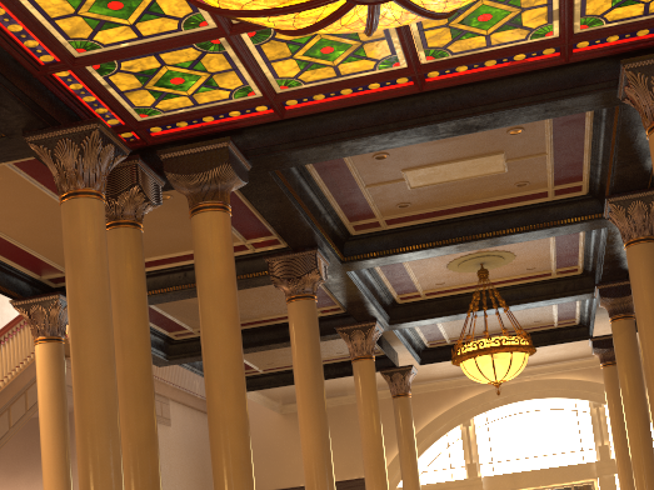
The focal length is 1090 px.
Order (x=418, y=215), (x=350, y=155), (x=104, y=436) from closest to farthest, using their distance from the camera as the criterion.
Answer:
(x=104, y=436)
(x=350, y=155)
(x=418, y=215)

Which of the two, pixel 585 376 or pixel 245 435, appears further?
pixel 585 376

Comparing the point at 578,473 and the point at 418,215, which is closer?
the point at 418,215

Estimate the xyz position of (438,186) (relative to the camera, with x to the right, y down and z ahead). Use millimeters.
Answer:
(1236, -627, 12250)

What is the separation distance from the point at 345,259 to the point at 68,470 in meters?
4.23

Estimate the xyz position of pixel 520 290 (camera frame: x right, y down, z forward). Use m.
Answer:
(3.01, 0.71, 16.76)

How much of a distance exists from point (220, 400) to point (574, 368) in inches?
665

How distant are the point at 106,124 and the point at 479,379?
7021 millimetres

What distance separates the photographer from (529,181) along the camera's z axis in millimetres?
12421

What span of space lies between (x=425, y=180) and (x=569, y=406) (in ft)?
45.0

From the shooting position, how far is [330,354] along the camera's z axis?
66.3 feet

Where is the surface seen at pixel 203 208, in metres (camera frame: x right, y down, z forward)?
(-1.07, -0.30, 9.62)

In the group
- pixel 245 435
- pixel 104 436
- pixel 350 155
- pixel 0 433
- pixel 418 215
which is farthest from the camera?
pixel 0 433

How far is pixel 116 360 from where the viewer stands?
9425mm

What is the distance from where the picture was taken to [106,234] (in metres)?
9.78

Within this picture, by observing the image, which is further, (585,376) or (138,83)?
(585,376)

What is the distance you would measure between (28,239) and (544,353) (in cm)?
1366

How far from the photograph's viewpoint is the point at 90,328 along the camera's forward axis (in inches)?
340

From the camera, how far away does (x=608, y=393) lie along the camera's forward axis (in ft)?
64.6

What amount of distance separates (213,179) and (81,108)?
123cm

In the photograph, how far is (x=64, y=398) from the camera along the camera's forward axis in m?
13.3

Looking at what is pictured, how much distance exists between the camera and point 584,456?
78.2ft

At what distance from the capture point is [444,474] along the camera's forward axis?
24.4 m
